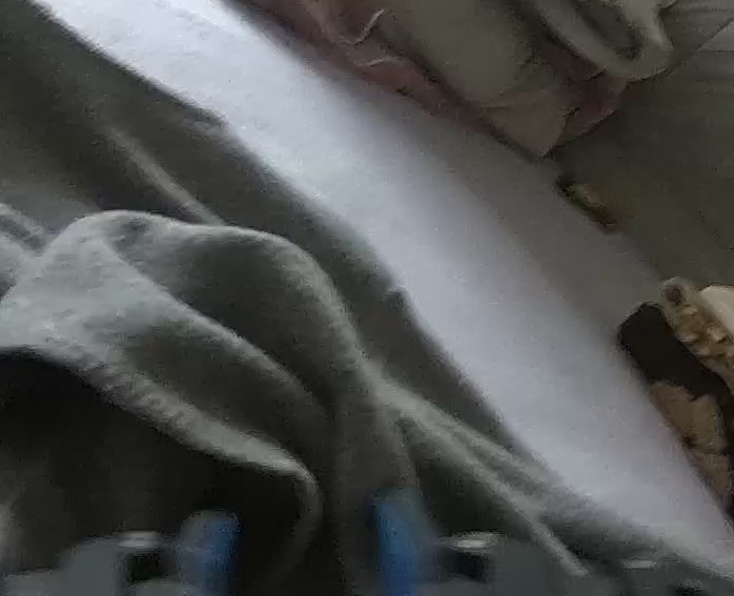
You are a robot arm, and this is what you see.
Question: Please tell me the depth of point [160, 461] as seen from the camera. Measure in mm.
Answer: 163 mm

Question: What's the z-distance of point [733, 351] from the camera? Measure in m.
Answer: 0.498 m

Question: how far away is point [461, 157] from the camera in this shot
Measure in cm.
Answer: 66.1 cm

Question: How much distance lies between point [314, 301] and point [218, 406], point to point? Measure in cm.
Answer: 3.5 cm

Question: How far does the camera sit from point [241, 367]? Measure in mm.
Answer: 161 mm

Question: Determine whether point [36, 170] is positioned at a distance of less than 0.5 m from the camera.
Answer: yes

